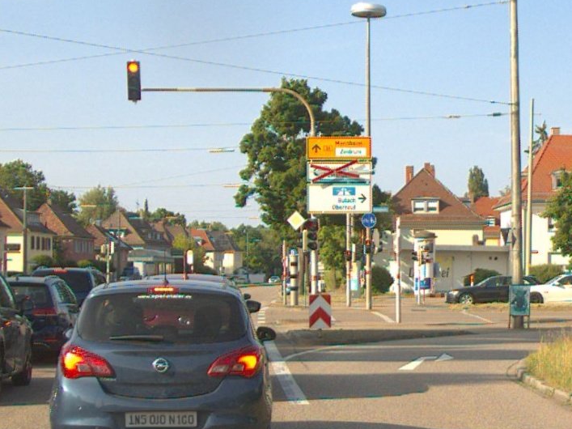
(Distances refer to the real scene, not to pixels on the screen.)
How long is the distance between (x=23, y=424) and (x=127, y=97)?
2673 centimetres

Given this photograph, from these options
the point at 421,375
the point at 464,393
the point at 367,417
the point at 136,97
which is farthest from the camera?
the point at 136,97

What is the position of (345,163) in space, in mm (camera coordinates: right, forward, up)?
(1815, 39606, 1447)

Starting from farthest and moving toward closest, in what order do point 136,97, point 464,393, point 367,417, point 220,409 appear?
1. point 136,97
2. point 464,393
3. point 367,417
4. point 220,409

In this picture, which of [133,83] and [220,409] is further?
[133,83]

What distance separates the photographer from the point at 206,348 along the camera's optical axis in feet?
32.5

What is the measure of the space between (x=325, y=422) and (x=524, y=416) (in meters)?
2.40

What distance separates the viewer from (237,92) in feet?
132

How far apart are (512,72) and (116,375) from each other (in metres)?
30.7

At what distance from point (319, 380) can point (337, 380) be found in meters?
0.26

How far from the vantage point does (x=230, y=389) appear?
9911 mm

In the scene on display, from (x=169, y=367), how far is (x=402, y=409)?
622 centimetres

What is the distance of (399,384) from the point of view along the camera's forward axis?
19333 millimetres

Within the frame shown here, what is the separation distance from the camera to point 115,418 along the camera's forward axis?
9.74 metres

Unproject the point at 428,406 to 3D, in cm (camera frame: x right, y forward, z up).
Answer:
(174, 1592, -225)

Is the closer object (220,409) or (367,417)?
(220,409)

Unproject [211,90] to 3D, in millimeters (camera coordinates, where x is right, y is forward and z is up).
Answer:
(-2218, 40254, 3588)

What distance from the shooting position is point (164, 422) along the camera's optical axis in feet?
32.5

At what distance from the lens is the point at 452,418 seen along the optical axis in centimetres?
1443

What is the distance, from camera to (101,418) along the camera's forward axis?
9756 millimetres

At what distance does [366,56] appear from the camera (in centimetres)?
5495

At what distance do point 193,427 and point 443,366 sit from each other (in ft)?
45.3
